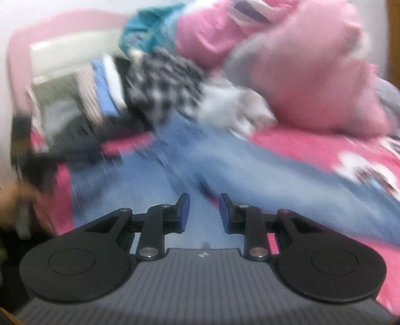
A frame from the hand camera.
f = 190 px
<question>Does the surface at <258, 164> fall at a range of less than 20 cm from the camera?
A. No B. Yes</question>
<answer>A</answer>
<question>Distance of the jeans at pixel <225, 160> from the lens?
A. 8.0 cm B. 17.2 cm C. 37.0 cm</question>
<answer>C</answer>
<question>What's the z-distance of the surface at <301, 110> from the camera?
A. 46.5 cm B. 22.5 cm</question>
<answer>A</answer>
